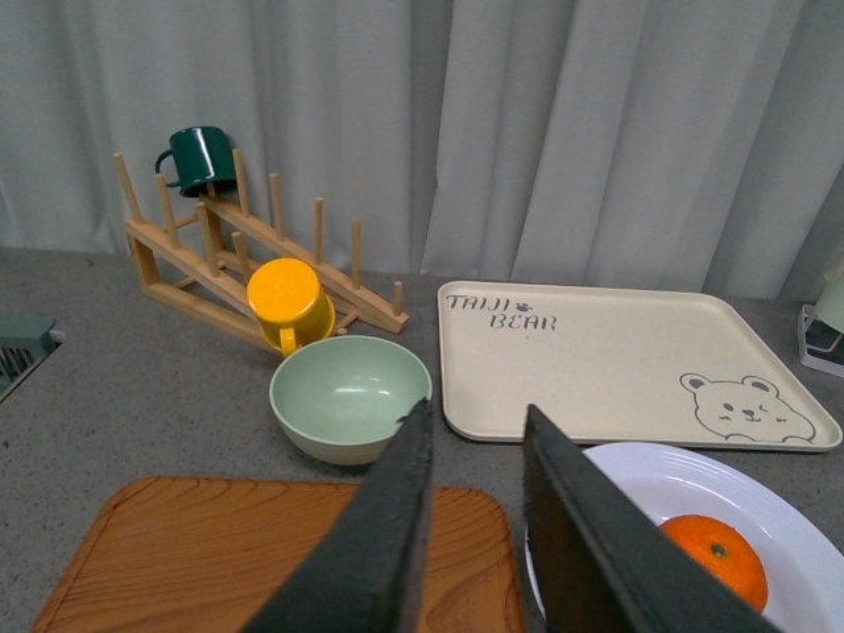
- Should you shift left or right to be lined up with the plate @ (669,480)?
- Right
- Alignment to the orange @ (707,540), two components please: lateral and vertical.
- Right by 17.2 centimetres; down by 21.7 centimetres
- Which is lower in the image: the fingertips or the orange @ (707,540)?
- The orange @ (707,540)
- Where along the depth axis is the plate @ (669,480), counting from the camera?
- 42.9 centimetres
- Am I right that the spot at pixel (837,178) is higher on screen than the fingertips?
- Yes
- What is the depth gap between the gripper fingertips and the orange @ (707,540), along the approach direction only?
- 13.9 centimetres
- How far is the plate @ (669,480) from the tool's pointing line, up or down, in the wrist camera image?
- Down by 25.8 centimetres
